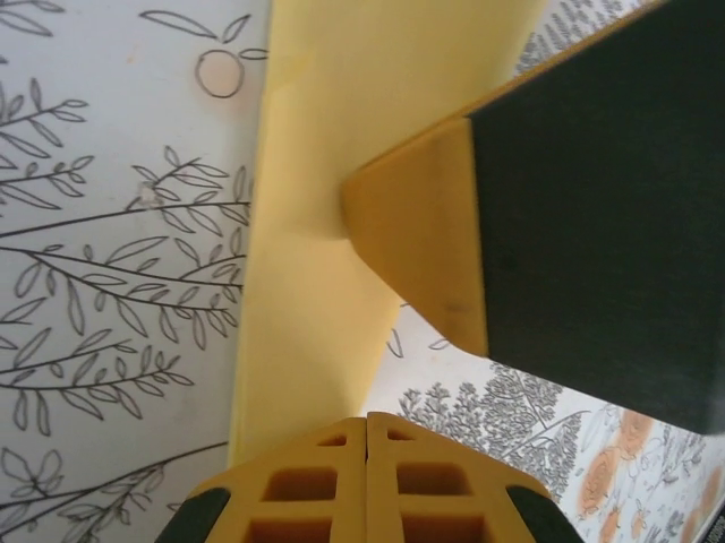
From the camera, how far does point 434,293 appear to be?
0.07 meters

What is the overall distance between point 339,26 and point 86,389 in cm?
8.2

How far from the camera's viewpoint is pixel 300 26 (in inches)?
3.33

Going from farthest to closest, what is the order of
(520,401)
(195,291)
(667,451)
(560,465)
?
1. (667,451)
2. (560,465)
3. (520,401)
4. (195,291)

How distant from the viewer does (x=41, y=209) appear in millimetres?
65

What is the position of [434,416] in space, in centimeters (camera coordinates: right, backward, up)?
(2.2, -12.5, -4.1)

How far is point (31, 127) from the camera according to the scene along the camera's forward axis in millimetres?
63

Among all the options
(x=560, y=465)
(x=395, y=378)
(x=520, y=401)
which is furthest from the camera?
(x=560, y=465)

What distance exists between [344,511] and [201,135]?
64 millimetres

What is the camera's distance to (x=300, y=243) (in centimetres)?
9.1

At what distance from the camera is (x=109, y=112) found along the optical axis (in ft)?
0.22

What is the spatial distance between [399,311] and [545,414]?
8.8 cm

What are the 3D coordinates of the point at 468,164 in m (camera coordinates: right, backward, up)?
(0.014, -0.057, 0.014)

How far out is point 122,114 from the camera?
0.228 ft

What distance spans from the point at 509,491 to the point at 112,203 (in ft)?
0.24

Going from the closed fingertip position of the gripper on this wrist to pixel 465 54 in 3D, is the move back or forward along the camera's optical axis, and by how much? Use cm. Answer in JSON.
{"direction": "forward", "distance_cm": 1.7}

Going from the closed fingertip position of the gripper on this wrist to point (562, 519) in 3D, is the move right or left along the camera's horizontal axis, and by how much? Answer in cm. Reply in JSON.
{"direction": "right", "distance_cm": 2.4}

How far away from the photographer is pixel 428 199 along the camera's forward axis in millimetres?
63

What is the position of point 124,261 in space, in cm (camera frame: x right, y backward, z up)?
(-3.8, -7.3, 0.2)

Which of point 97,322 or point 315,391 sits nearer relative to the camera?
point 97,322

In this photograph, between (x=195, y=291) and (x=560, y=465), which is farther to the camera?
(x=560, y=465)

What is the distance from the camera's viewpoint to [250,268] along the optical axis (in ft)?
0.28

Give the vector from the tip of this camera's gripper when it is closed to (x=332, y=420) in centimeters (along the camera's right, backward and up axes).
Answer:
(-0.8, -1.0, 0.0)

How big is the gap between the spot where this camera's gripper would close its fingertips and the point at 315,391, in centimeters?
1.5

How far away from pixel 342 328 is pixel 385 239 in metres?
0.03
